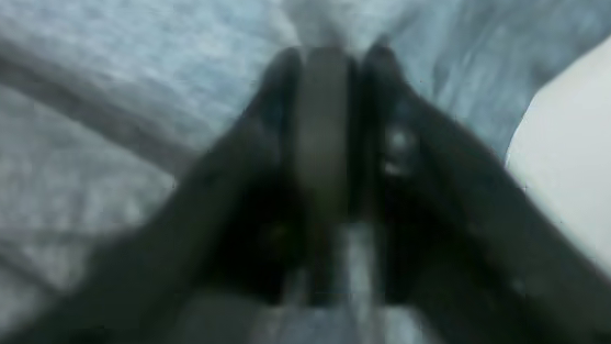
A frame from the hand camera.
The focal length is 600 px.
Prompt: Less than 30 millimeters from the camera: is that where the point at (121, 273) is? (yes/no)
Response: No.

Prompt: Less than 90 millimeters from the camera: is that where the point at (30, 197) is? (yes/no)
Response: No.

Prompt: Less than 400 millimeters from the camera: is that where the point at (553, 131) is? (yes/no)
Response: Yes.

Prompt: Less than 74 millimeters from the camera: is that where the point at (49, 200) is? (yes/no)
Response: No.

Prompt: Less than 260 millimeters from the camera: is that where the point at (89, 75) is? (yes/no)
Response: Yes.

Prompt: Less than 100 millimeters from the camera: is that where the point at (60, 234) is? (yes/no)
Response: No.

